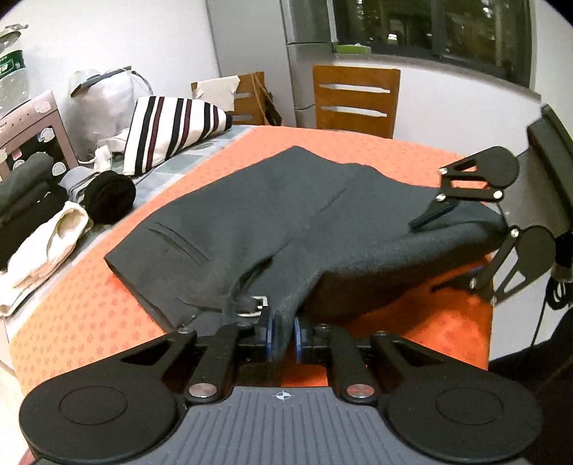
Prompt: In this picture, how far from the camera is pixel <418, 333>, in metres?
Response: 0.220 meters

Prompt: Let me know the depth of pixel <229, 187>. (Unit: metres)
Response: 0.393 meters

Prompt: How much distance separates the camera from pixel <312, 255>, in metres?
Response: 0.292 meters

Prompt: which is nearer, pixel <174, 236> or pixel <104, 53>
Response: pixel <174, 236>

